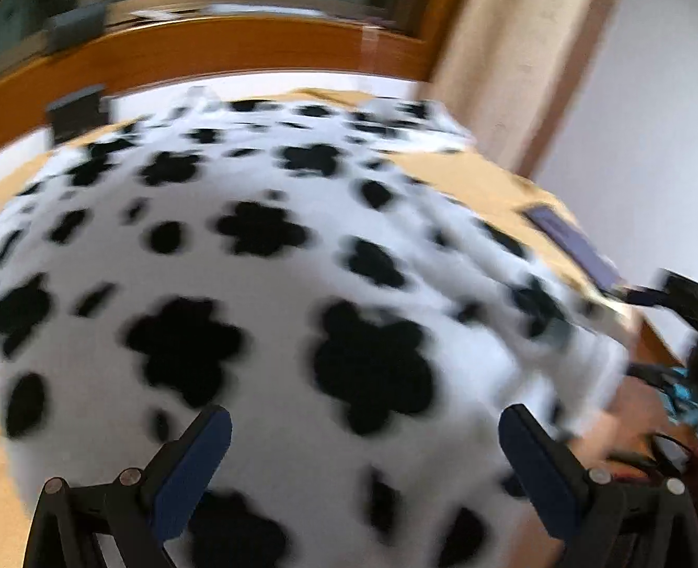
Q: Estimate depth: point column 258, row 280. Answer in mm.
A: 182
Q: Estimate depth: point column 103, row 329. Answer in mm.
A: 136
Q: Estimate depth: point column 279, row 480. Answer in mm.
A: 113
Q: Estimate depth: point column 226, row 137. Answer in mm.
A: 313
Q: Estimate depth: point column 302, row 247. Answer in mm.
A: 209
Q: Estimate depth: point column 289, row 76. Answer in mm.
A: 511
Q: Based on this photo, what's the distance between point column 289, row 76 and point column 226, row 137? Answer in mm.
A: 304
